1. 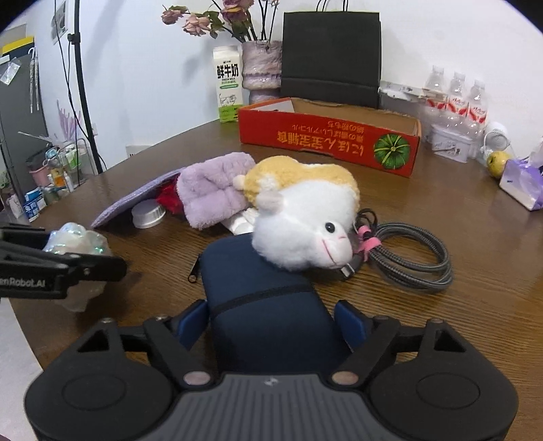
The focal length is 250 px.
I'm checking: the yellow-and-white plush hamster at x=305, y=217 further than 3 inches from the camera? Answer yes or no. Yes.
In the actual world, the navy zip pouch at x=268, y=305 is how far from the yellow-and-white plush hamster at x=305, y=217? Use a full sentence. The yellow-and-white plush hamster at x=305, y=217 lies at a distance from the navy zip pouch at x=268, y=305 of about 2.1 inches.
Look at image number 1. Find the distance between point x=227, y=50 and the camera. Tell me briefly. Point x=227, y=50 lies at roughly 21.1 inches from the camera.
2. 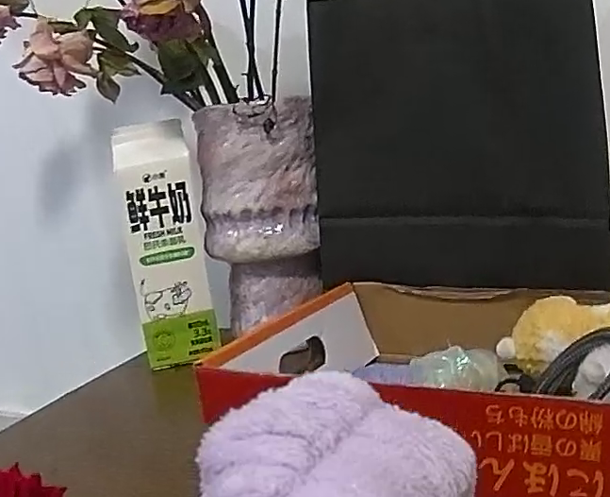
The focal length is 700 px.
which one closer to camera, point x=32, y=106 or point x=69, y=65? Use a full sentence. Weighing point x=32, y=106 against point x=69, y=65 for camera distance, the nearer is point x=69, y=65.
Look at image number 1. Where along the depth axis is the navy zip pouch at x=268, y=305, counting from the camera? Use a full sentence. The navy zip pouch at x=268, y=305 is at a depth of 4.9 inches.
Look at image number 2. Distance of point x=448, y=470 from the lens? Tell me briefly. The camera is separated from point x=448, y=470 by 5.0 inches.
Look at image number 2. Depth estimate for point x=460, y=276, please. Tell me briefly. Point x=460, y=276 lies at roughly 22.4 inches from the camera.
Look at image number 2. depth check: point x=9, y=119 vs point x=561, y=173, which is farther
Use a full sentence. Of point x=9, y=119 and point x=561, y=173, the one sitting further away is point x=9, y=119.
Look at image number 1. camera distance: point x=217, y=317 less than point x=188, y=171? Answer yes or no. Yes.
